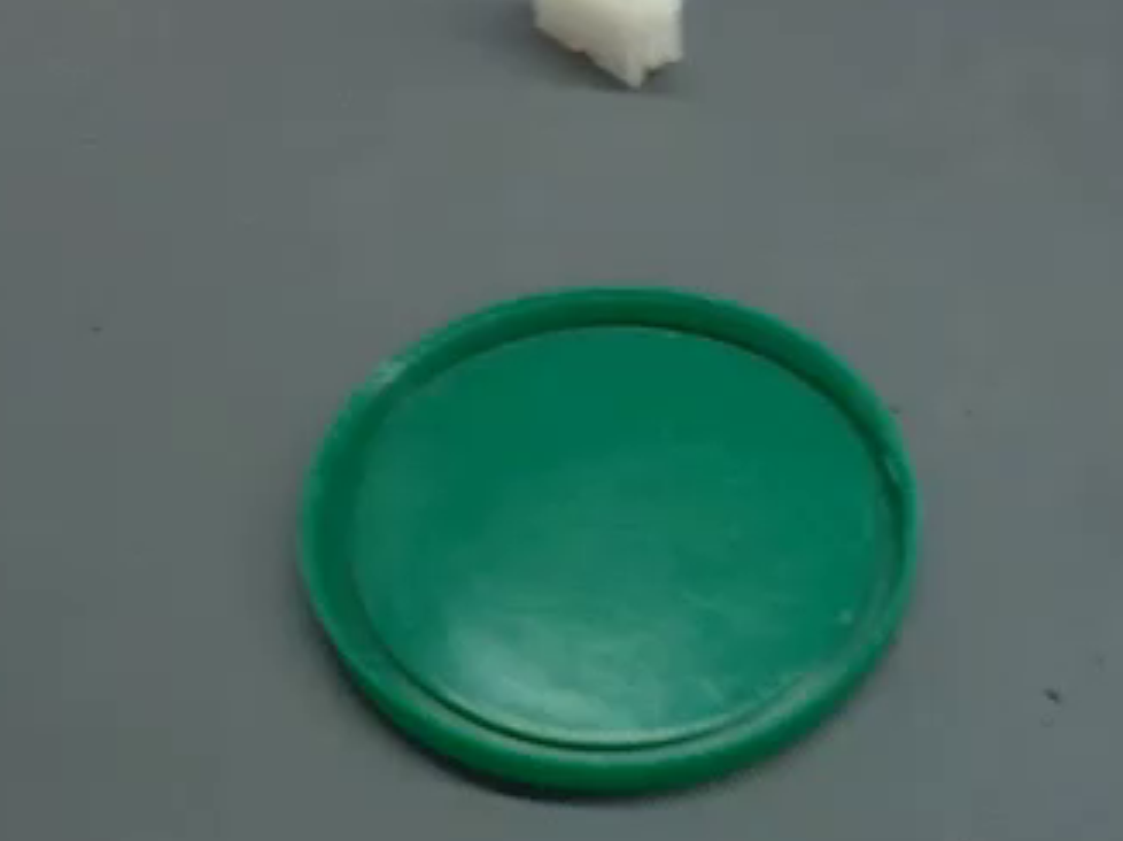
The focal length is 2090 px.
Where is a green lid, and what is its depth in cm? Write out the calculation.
Position in the image: (614, 515)
Edges: (301, 541), (914, 541)
Span in pixels = 914 - 301 = 613 px
True span: about 8.7 cm
Distance = focal length * true span / span in pixels = 2090 * 8.7 / 613 = 29.7 cm
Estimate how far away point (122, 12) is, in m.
0.377
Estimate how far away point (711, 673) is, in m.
0.287
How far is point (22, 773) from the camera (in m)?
0.282
